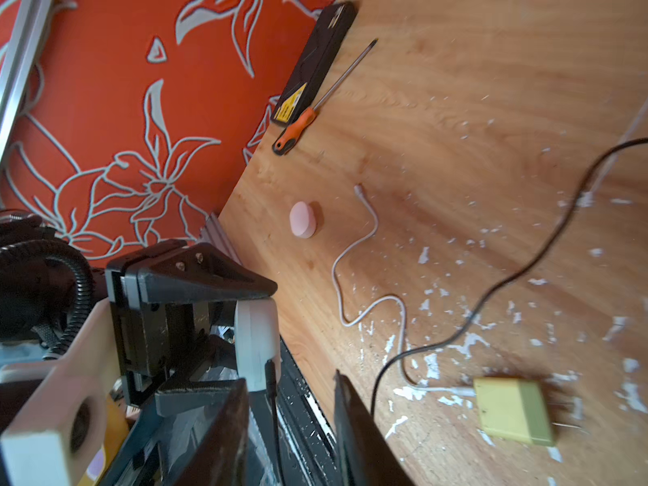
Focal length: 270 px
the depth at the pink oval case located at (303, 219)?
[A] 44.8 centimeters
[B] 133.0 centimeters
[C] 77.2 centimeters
A
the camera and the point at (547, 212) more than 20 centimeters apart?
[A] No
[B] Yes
B
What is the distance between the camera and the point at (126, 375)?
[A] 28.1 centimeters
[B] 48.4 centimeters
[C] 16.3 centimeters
C
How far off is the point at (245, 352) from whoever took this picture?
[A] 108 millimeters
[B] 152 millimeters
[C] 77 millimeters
B
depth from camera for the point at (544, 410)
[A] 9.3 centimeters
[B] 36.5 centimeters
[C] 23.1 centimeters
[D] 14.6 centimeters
C
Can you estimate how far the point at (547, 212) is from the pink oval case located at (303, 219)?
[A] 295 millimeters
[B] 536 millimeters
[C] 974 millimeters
A
